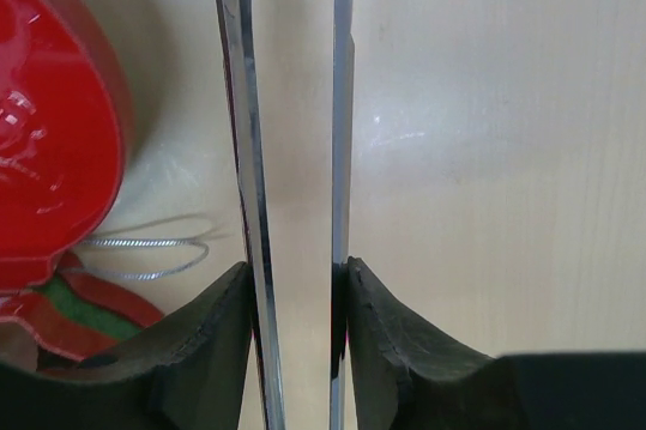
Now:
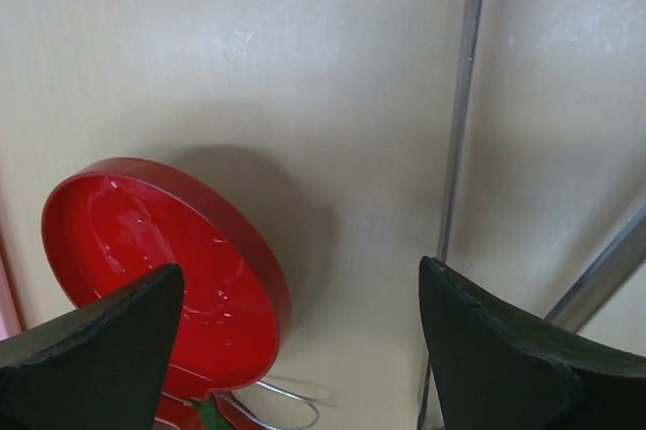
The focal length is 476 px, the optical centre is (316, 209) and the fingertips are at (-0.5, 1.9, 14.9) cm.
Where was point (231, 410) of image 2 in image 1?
[92, 284]
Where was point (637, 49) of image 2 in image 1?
out of view
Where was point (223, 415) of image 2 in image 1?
[82, 295]
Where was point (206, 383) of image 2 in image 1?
[44, 262]
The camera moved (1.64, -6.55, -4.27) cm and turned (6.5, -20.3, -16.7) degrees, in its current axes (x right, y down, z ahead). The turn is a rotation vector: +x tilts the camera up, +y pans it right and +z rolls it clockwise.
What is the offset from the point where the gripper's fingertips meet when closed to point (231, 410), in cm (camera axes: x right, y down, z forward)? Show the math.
Match in image 1: (92, 284)
Lens distortion: small
Without the rotation = (92, 284) rotated by (-6.5, 20.3, 16.7) degrees = (253, 291)
Parallax in y = 291 - 410 = -119 px
Pixels from centre = 291 - 209 = 82 px
Depth = (focal length * move down - pixels from centre * move ahead) / parallax = (476 * (-6.55) - 82 * (-4.27)) / (-119) = (-3117.8 - (-350.14)) / (-119) = -2767.66 / (-119) = 23.3 cm
Right of the camera = (x - centre x) * depth / focal length = (231 - 316) * 23.3 / 476 = -4.2 cm
Down from the camera = (y - centre y) * depth / focal length = (410 - 209) * 23.3 / 476 = 9.8 cm
From the fingertips = (right, down, depth) - fingertips = (-4.2, 9.8, 23.3) - (-0.5, 1.9, 14.9) = (-3.7, 7.9, 8.4) cm
Between the fingers? no
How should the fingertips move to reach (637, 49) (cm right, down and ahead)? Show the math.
Match in image 1: out of view, so can't triangulate
Depth: about 14.7 cm
Right of the camera: about 10.1 cm
Down from the camera: about -5.0 cm
From the fingertips = (right, down, depth) - fingertips = (10.1, -5.0, 14.7) - (-0.5, 1.9, 14.9) = (10.6, -6.9, -0.2) cm
Between the fingers? no
